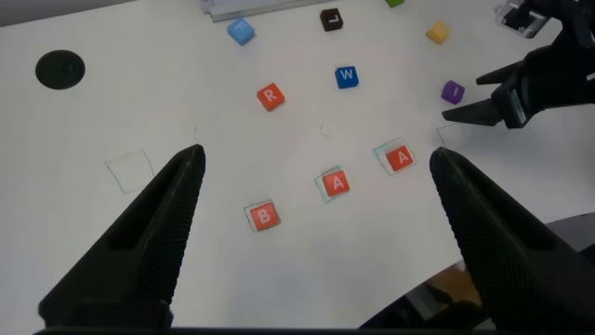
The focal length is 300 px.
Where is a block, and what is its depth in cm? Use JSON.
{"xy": [240, 31], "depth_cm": 45.1}
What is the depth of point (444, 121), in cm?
50.6
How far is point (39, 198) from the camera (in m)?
0.367
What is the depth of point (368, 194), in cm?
45.1
